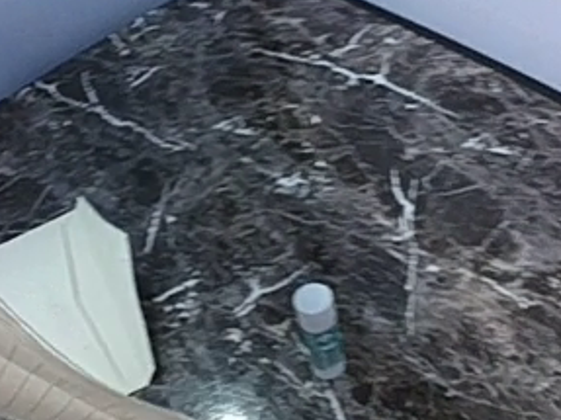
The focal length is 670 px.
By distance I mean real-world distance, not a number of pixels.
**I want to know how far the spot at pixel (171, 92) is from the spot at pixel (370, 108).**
~23.0 cm.

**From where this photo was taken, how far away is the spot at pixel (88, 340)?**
~52.4 cm.

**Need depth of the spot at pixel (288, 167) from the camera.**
~62.0 cm.

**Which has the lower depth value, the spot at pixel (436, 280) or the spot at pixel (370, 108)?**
The spot at pixel (436, 280).

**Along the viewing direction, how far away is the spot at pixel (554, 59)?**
~62.1 cm.

